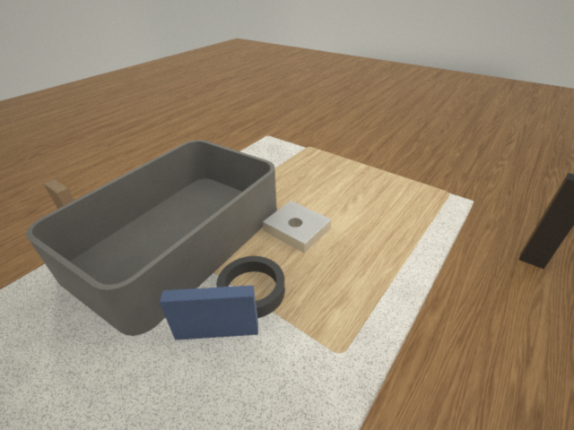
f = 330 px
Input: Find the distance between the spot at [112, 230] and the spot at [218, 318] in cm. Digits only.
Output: 30.6
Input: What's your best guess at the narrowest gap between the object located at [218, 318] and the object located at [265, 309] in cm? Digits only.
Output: 0.7
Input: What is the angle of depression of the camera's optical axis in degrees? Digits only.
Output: 39
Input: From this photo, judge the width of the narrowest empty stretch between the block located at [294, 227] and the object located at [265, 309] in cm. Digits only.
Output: 6.2
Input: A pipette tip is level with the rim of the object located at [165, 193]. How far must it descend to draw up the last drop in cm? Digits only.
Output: 9.0
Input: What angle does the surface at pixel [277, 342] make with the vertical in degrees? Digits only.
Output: 90
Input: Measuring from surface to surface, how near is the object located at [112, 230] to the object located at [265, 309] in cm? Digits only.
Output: 2.4
